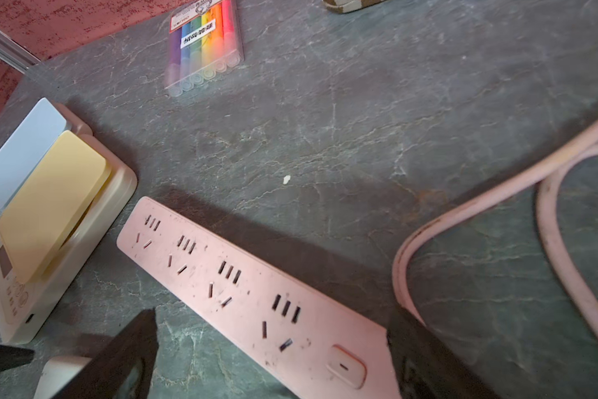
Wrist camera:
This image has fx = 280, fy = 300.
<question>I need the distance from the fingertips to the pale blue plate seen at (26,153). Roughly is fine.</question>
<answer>415 mm.</answer>
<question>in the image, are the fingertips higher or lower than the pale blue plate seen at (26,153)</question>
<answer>Lower.</answer>
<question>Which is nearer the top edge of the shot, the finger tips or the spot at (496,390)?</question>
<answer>The finger tips.</answer>
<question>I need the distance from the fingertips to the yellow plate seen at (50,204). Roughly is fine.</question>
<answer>289 mm.</answer>
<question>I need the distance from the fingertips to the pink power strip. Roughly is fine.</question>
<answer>72 mm.</answer>
